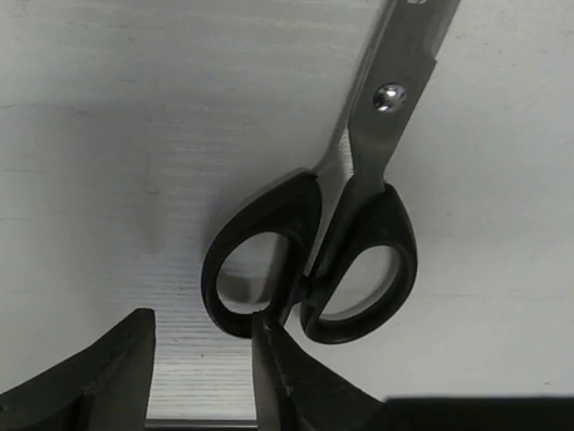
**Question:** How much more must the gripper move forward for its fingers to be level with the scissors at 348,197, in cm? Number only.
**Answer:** 1.4

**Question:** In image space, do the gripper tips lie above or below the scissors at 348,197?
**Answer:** below

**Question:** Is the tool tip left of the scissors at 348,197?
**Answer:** yes

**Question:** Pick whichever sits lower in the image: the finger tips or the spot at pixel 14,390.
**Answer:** the spot at pixel 14,390

